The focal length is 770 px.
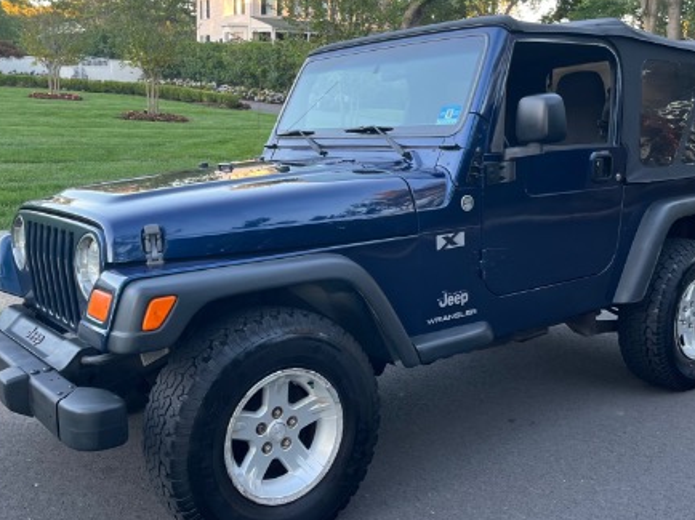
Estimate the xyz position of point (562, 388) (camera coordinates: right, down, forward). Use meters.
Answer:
(1.28, 0.76, 4.57)

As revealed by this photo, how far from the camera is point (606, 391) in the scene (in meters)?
4.49

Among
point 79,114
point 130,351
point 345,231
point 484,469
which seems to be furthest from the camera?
point 79,114

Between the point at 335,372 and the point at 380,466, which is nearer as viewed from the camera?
the point at 335,372

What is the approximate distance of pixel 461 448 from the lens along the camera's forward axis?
12.5ft

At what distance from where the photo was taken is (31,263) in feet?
10.9

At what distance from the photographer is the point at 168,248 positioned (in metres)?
2.70

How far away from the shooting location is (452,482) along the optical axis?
3456 millimetres

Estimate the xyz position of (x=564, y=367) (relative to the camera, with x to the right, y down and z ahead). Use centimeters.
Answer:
(139, 69, 491)

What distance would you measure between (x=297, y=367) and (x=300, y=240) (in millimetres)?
471

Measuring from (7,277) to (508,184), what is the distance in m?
2.32

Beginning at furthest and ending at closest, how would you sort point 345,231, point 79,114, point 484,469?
point 79,114, point 484,469, point 345,231

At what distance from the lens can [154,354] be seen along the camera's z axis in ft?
9.54

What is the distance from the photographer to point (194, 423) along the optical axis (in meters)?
2.64

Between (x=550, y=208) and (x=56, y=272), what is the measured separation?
219cm

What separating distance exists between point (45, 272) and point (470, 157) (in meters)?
1.82

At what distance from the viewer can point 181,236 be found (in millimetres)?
2715

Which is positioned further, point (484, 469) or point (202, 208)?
point (484, 469)

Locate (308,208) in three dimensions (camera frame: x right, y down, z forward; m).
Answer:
(-0.15, -0.20, 2.96)

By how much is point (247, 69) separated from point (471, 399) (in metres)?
32.3

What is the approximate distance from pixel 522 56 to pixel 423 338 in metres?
1.42

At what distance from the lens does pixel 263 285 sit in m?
2.75
